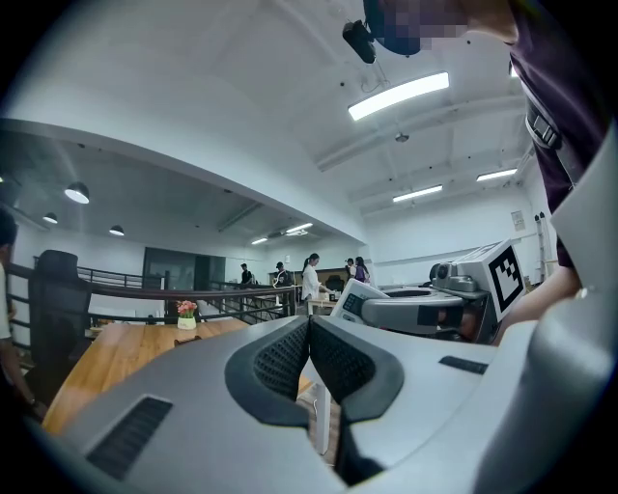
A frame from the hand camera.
Question: Is the spot at (337, 260) nearer than 9.8 metres to the camera or not?
Answer: yep

Question: Which is nearest the camera out of the spot at (365, 223) and the spot at (219, 148)?
Answer: spot at (219, 148)

Question: Say the depth of the spot at (427, 150). Answer in metres.
Answer: 2.56

